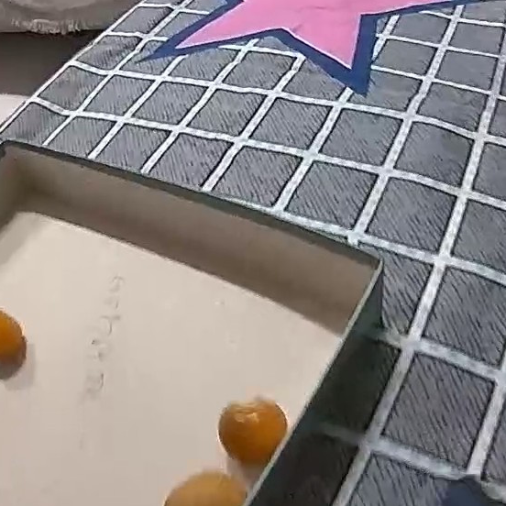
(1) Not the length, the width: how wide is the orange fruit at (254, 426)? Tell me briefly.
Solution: Just about 2.2 cm.
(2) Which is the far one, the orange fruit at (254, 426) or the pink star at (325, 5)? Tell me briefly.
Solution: It would be the pink star.
